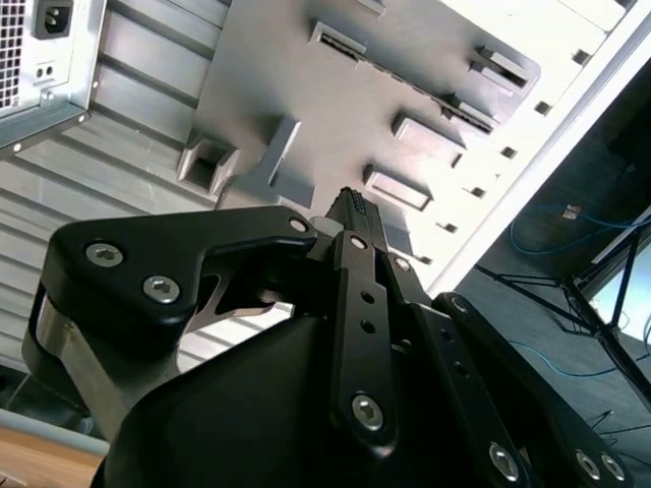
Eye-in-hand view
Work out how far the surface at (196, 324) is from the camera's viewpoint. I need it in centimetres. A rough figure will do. Depth: 10 centimetres.
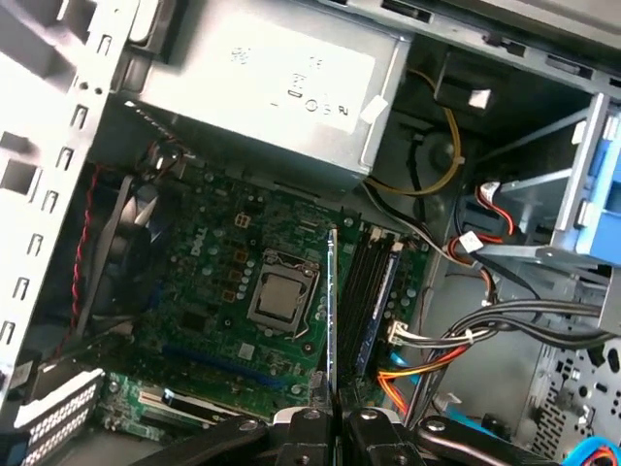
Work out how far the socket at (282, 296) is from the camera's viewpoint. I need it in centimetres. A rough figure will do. Depth: 34 centimetres.
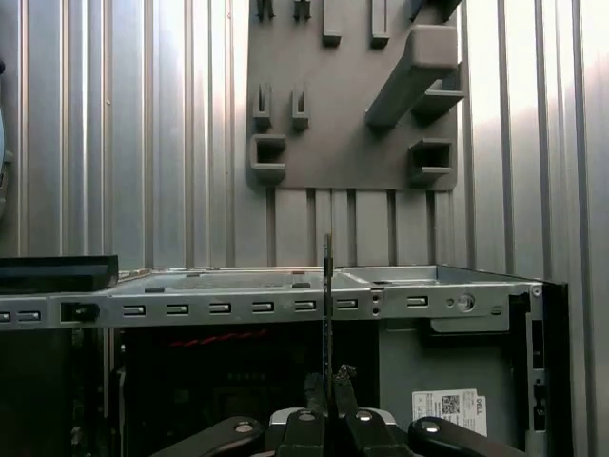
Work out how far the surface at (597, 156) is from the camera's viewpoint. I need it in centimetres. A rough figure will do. Depth: 38 centimetres.
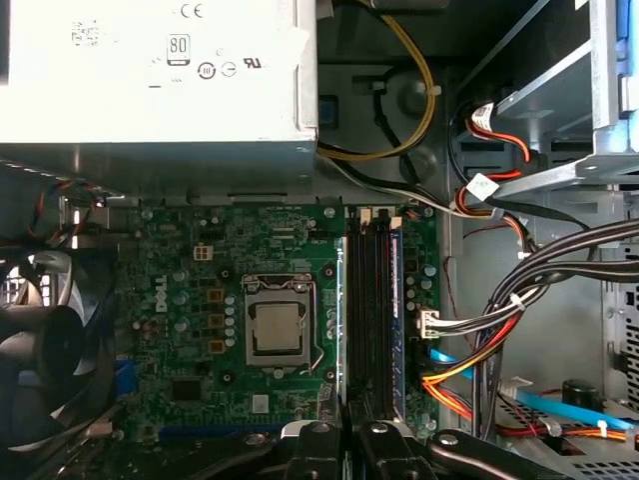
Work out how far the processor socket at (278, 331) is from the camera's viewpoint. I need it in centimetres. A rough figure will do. Depth: 28 centimetres.
